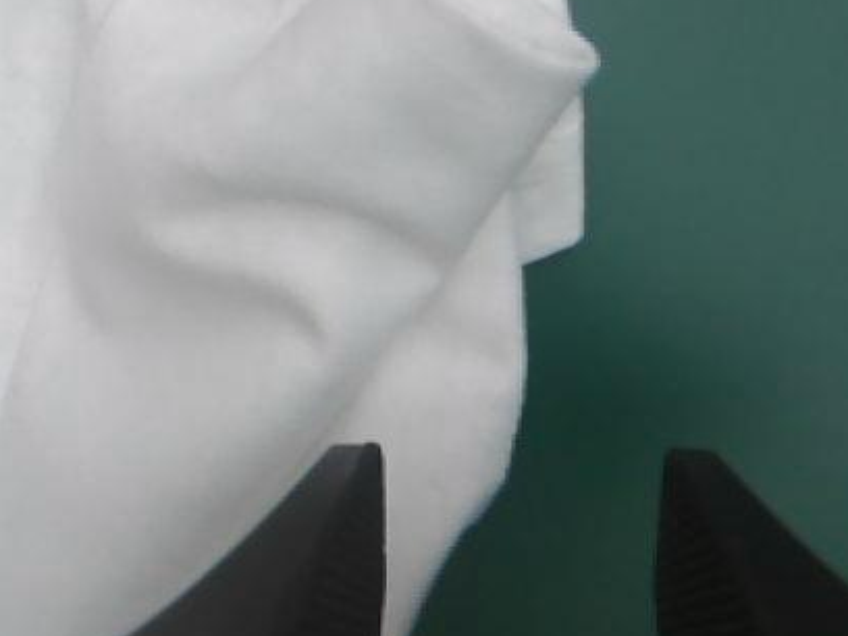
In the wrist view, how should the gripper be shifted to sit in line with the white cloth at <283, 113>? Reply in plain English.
The sideways and vertical offset from the gripper's axis to the white cloth at <283, 113> is 3.8 centimetres left and 3.6 centimetres up.
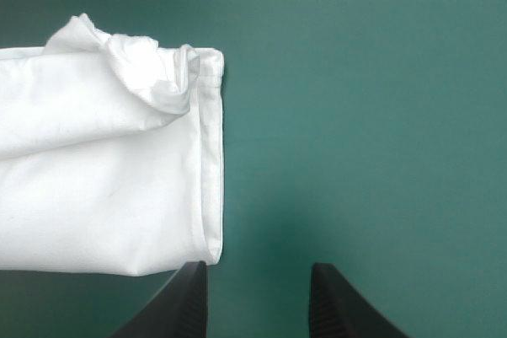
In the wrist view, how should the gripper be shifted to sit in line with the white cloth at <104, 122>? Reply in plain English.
The sideways and vertical offset from the gripper's axis to the white cloth is 8.4 centimetres left and 2.3 centimetres up.
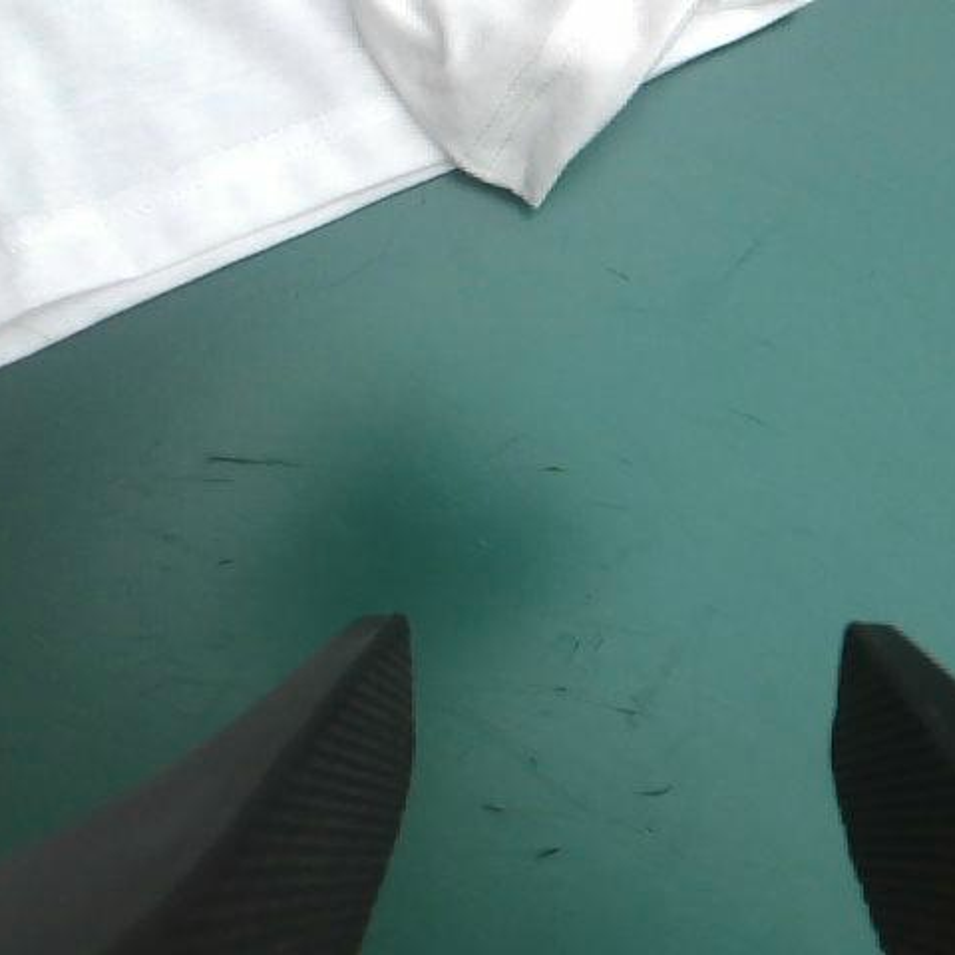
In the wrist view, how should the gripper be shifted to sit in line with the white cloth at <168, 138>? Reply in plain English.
The sideways and vertical offset from the gripper's axis to the white cloth at <168, 138> is 11.1 centimetres left and 5.5 centimetres up.
